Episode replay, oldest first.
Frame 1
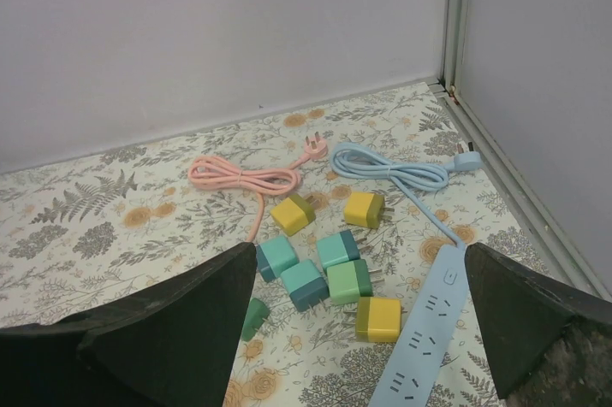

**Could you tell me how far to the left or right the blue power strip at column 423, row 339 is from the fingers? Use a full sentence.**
Taken left-right from the claw, the blue power strip at column 423, row 339 is located 2.3 inches right.

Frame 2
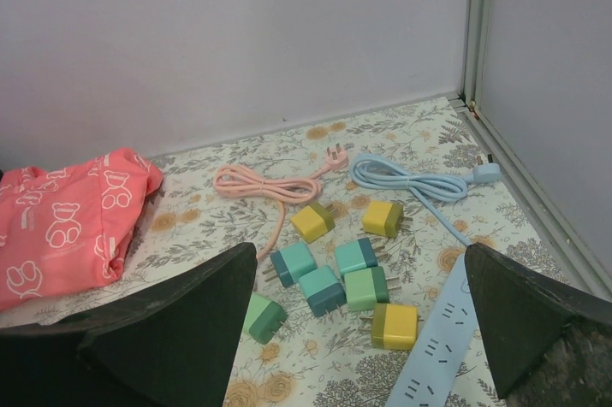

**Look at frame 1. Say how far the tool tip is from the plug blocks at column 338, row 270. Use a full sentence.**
From the fingertips, the distance to the plug blocks at column 338, row 270 comes to 10.6 inches.

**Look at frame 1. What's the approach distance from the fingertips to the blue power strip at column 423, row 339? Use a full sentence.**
The fingertips would come level with the blue power strip at column 423, row 339 after a forward move of 1.8 inches.

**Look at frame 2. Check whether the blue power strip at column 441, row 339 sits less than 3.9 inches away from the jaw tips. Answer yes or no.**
No

